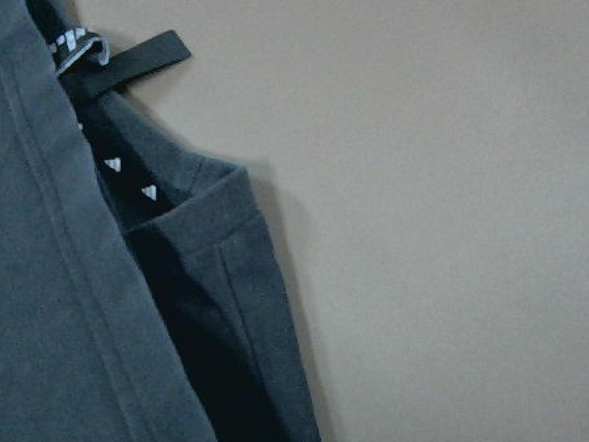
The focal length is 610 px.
- closest between the surface at x=391, y=371 and the surface at x=362, y=53: the surface at x=391, y=371
- the surface at x=471, y=232 z-depth: 0.177 m
- dist the surface at x=127, y=198 to the surface at x=45, y=32: 0.088 m
- the surface at x=45, y=32 or the surface at x=127, y=198 in front: the surface at x=127, y=198
- 3D distance between the surface at x=55, y=169 and the surface at x=391, y=371: 0.127 m
